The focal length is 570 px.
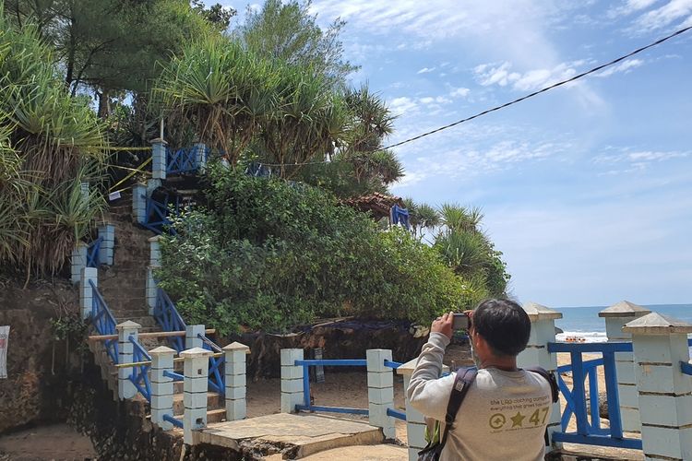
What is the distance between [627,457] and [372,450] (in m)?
2.53

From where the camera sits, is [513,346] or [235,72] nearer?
[513,346]

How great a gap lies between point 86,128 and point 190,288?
3.80 metres

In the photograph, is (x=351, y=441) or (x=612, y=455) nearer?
(x=612, y=455)

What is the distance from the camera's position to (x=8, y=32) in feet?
36.0

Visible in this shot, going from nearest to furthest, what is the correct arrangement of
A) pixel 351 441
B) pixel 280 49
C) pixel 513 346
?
1. pixel 513 346
2. pixel 351 441
3. pixel 280 49

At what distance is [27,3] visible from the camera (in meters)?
15.2

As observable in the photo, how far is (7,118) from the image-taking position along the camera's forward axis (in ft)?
33.3

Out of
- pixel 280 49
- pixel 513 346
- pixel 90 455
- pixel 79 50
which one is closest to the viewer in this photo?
pixel 513 346

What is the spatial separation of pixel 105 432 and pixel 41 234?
401 cm

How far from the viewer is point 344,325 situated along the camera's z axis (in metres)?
11.8

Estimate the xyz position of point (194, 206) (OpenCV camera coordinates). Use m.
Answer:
(-3.51, -0.54, 13.05)

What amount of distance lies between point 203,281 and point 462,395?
9.50 m

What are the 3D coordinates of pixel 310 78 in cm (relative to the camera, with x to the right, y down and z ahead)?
(-89, -380, 1415)

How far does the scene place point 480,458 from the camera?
1977 mm

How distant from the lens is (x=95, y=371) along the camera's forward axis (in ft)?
32.0

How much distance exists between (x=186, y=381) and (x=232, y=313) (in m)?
3.40

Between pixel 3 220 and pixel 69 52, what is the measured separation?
8.12 metres

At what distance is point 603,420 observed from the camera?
7996 mm

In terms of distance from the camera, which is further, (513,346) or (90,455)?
(90,455)

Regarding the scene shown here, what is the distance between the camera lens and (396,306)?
12.3 m

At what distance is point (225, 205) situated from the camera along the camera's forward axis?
41.5 feet

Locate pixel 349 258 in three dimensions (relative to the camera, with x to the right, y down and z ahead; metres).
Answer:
(0.07, 0.60, 12.10)
